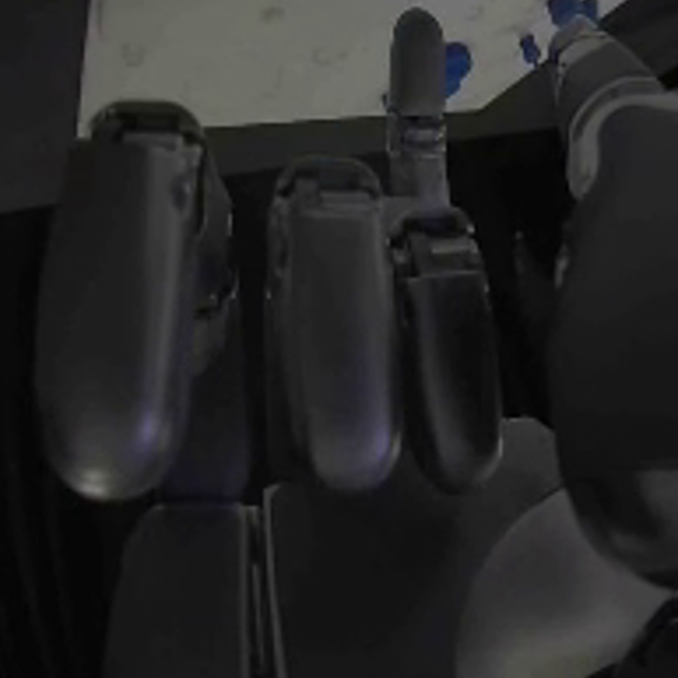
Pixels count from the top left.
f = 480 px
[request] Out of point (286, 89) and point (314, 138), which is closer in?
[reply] point (286, 89)
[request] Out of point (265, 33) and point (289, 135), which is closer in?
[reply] point (265, 33)
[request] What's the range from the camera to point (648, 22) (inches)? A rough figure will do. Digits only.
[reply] 14
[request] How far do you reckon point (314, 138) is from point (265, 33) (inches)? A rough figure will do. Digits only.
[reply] 7
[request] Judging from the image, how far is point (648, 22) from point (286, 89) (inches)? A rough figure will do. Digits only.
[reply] 14
